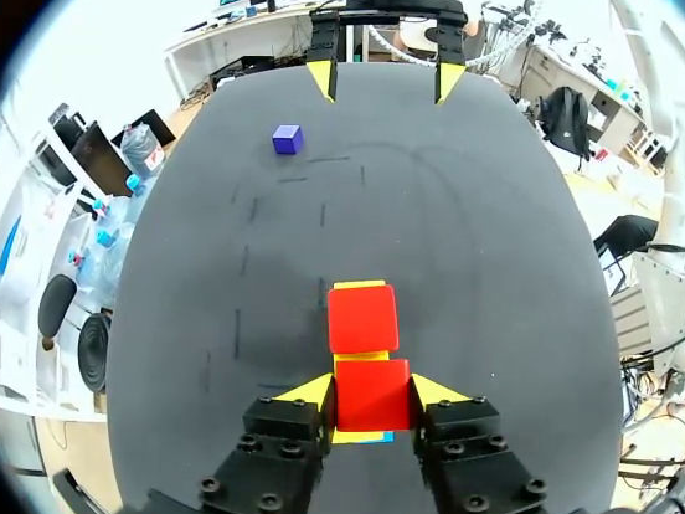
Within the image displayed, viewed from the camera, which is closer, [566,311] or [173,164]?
[566,311]

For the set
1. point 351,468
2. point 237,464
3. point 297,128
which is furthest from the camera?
point 297,128

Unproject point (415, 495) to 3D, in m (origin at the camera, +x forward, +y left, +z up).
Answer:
(0.151, -0.057, -0.210)

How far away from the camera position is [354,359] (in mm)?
115

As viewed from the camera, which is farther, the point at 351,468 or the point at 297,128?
the point at 297,128

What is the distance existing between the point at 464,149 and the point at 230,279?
1.161 feet

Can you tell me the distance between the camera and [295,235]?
27.6 centimetres

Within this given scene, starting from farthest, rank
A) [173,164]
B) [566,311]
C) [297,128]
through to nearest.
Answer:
1. [173,164]
2. [297,128]
3. [566,311]

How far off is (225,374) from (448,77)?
1.062ft

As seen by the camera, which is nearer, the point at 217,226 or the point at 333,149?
the point at 217,226

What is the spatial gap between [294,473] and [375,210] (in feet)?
0.860

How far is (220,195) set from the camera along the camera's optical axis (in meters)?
0.314

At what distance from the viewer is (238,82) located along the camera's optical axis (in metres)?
0.495

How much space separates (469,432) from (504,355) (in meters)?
0.187

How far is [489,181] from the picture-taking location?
11.86 inches

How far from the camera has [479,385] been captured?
19.3 cm

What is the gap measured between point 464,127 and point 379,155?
0.568 feet

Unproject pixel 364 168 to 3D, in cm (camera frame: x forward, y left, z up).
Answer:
(31.6, -2.5, 11.2)

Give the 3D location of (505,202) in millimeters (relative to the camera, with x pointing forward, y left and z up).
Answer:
(284, -207, 74)

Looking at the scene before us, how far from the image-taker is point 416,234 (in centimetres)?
26.8

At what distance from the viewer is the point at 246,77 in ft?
1.656

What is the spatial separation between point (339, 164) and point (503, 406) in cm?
33.1

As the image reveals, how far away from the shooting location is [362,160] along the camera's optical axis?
323mm
